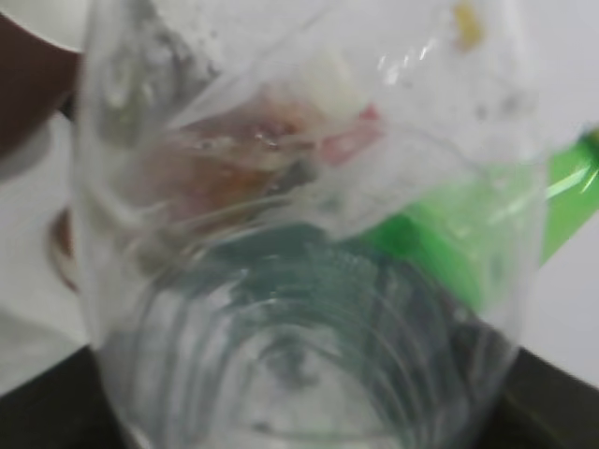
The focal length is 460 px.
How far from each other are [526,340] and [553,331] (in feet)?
0.060

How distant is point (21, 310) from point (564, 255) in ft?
1.045

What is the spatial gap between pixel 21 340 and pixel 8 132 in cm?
8.1

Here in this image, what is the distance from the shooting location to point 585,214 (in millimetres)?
172

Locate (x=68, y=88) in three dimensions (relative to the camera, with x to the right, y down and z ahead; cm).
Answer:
(-9.4, -4.8, 18.7)

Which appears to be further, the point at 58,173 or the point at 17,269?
the point at 58,173

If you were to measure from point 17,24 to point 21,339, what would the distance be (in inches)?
4.42

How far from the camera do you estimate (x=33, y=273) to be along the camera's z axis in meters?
0.196

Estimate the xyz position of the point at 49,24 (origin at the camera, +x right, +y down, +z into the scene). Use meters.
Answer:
(-0.118, -0.085, 0.216)

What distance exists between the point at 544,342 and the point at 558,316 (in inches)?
0.80

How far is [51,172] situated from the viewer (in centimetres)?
24.1

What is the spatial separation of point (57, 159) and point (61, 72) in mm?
91

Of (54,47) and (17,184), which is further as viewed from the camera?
(17,184)

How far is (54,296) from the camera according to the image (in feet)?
0.650

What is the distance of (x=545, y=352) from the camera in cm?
31.4

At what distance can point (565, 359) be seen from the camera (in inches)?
12.12

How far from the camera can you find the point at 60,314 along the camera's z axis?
0.640 feet

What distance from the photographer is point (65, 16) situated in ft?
0.703

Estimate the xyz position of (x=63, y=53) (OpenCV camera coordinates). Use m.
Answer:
(-0.085, -0.055, 0.165)

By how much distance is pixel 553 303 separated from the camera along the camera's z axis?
0.315 metres
